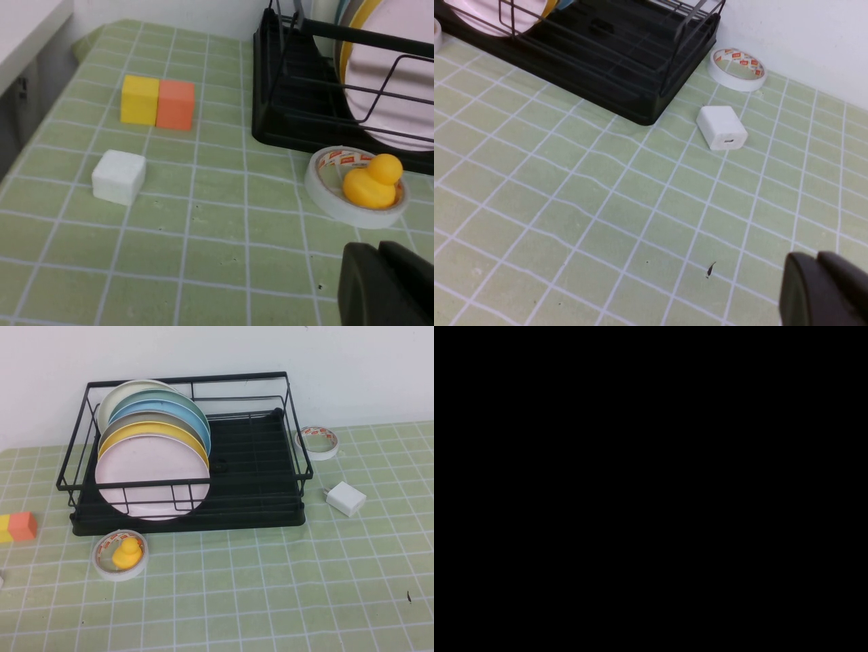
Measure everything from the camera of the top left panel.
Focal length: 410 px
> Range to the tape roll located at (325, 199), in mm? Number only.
330
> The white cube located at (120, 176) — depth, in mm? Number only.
294
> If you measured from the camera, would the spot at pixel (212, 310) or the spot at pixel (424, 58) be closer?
spot at pixel (212, 310)
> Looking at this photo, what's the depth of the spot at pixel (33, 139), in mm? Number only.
354
